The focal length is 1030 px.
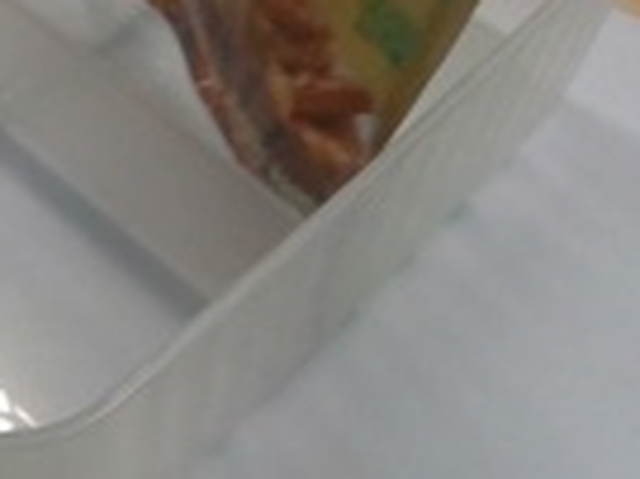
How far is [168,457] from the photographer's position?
23.2cm

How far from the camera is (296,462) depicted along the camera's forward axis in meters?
0.269

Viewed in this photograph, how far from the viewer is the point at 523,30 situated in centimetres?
23.9

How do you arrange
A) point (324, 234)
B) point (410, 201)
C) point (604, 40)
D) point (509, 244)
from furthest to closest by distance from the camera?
point (604, 40) → point (509, 244) → point (410, 201) → point (324, 234)

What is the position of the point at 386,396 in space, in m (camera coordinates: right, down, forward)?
(0.015, 0.040, 0.282)

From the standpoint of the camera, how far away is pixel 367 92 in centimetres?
22.0

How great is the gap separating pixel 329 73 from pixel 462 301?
3.84 inches

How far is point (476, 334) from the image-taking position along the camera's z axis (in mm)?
295

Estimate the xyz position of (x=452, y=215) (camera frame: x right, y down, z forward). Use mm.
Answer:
(36, -7, 315)

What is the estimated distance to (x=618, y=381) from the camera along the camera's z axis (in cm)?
29.3

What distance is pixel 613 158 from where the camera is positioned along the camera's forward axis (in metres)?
0.334

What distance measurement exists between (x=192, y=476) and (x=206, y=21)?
0.389 ft

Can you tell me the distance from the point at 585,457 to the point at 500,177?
85mm

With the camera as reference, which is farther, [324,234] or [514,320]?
[514,320]

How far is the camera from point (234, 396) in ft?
0.795

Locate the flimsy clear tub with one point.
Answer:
(101, 448)

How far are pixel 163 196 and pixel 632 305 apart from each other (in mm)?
128

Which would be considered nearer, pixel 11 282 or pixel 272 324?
pixel 272 324
